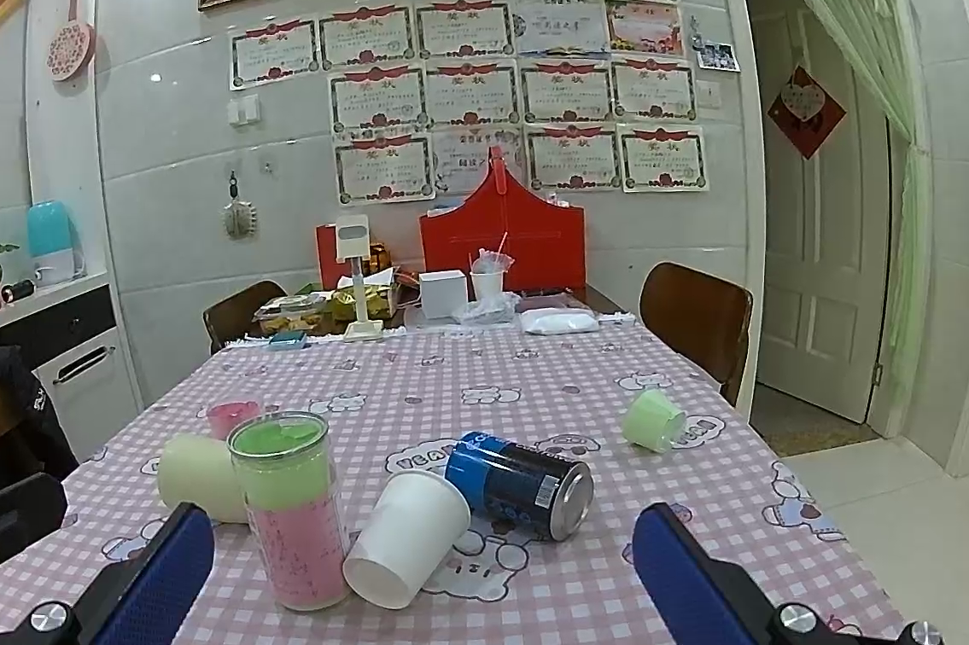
Q1. Determine whether the white paper cup at (421,514) is narrower than 0.1 meters. Return a boolean.
A1. True

Q2. check: width of the blue can < 0.04 meters? Return a boolean.
A2. False

Q3. Give an estimate of the distance between the white paper cup at (421,514) and the small green cup at (653,422). Report lengths in m.
A3. About 0.269 meters

Q4. Identify the one closer to the camera: the small green cup at (653,422) or the blue can.
A4. The blue can

